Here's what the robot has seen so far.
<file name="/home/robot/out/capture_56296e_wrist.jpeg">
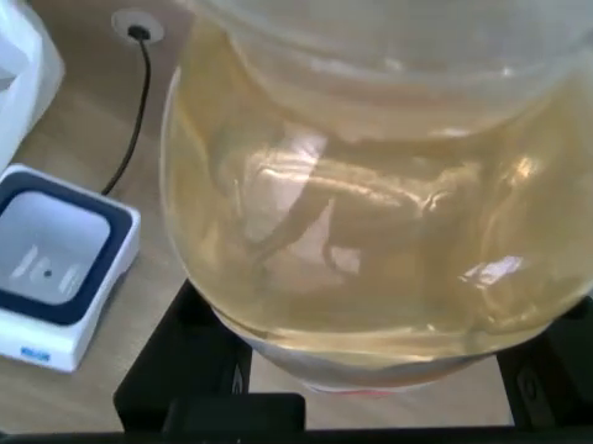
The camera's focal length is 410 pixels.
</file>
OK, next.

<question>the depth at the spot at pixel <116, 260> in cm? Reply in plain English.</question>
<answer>The camera is 29.6 centimetres from the spot at pixel <116, 260>.</answer>
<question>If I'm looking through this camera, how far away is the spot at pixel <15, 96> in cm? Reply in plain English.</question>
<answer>It's roughly 35.7 centimetres from the lens.</answer>
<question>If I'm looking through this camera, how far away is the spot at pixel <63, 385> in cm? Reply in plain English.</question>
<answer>Close to 30.9 centimetres.</answer>
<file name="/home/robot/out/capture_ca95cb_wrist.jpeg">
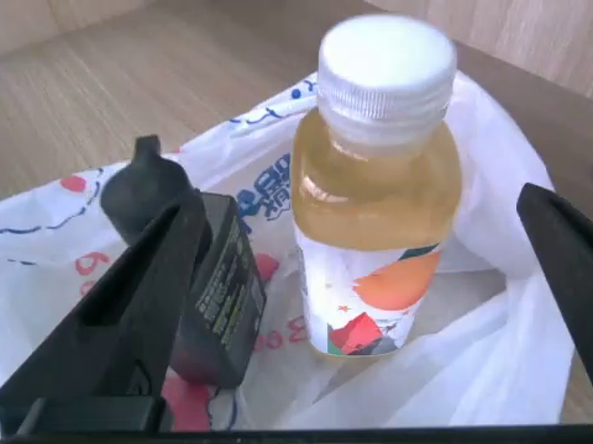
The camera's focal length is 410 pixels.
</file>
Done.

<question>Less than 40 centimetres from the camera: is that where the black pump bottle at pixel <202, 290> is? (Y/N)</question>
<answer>Y</answer>
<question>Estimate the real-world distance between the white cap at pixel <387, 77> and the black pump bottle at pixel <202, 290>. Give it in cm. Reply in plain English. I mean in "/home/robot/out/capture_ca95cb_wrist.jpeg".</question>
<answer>Straight line: 10.9 centimetres.</answer>
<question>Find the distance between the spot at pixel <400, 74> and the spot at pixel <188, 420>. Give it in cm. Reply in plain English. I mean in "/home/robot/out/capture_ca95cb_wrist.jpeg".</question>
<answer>I'd say 21.0 centimetres.</answer>
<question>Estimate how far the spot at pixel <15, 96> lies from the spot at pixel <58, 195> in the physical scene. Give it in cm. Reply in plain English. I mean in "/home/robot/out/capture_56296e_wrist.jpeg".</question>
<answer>The distance is about 12.5 centimetres.</answer>
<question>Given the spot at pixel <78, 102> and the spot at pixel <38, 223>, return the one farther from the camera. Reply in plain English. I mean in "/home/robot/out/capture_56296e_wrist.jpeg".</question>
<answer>Farther: the spot at pixel <78, 102></answer>
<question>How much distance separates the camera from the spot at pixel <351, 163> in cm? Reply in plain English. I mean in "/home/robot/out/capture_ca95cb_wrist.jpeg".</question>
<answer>Maybe 13.2 centimetres.</answer>
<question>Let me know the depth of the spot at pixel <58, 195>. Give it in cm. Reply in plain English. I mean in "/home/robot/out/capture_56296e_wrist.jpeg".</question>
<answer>It's about 30.1 centimetres away.</answer>
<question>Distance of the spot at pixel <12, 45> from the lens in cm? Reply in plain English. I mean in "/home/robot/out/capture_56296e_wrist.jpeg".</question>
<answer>The depth is 37.4 centimetres.</answer>
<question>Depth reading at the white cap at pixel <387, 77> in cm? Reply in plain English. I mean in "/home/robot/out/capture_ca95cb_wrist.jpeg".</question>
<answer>That's 11.1 centimetres.</answer>
